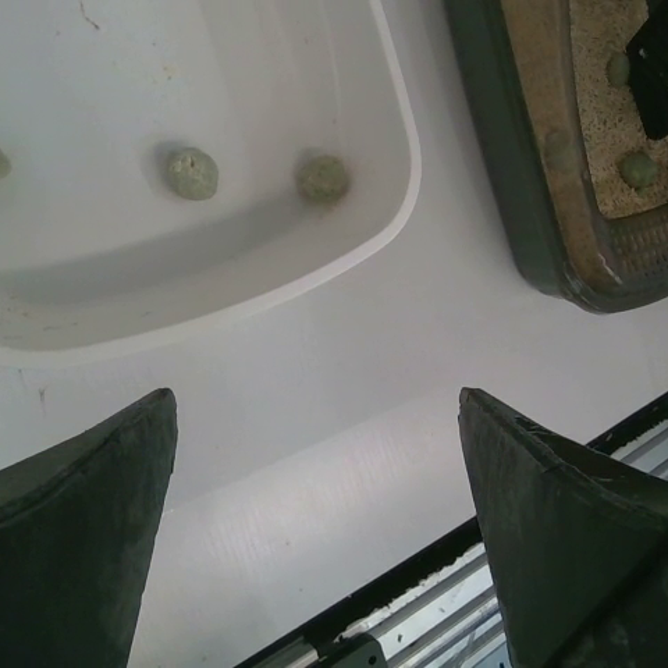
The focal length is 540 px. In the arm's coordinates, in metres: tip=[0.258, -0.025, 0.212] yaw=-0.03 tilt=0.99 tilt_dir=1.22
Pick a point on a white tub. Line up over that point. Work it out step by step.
White tub: at (71, 260)
Going straight down, the gripper lands at: (181, 378)
Offset right in the image ≈ -0.062 m
Offset up in the image ≈ 0.068 m
Image right, in the arm's axes = (cos(yaw), sin(yaw)) = (cos(-0.03), sin(-0.03)) = (1.000, -0.030)
Image up, in the arm's axes = (-sin(yaw), cos(yaw)) = (0.030, 1.000)
Move = offset right × image right + offset up × image up = -0.062 × (1.000, -0.030) + 0.068 × (0.030, 1.000) = (-0.060, 0.070) m
New position = tip + move = (0.258, -0.025) + (-0.060, 0.070) = (0.198, 0.045) m
Distance to move = √((-0.060)² + 0.070²) = 0.092 m
Lined up before moving (within 0.02 m)? 0.092 ≥ 0.02, so no
